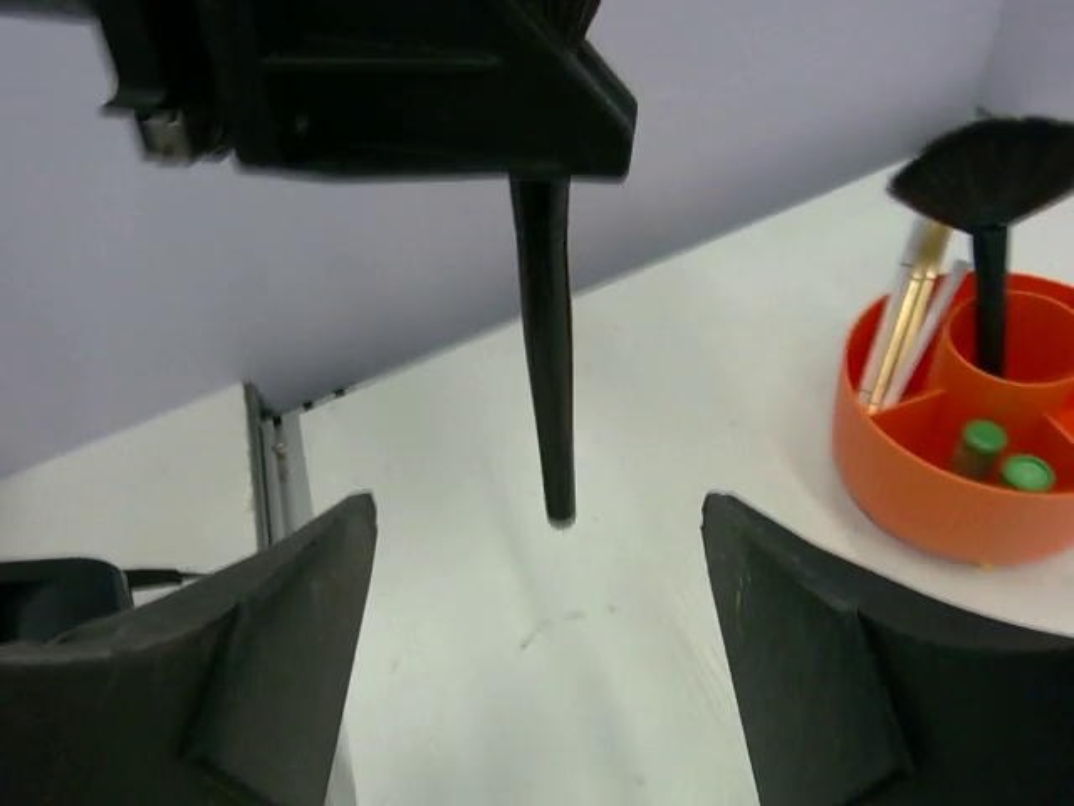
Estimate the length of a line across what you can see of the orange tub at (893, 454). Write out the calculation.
Actual size ≈ 13.2 cm
Edge pixels: (953, 304), (953, 558)
Size in the image = 558 - 304 = 254 px
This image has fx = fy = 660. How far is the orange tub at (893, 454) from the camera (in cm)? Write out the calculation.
Depth = focal length * actual size / size in the image = 660 * 13.2 / 254 = 34.3 cm
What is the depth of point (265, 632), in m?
0.090
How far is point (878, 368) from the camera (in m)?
0.371
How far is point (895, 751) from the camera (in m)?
0.068
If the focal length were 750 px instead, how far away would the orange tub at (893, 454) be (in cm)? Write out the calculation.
Depth = focal length * actual size / size in the image = 750 * 13.2 / 254 = 39.0 cm
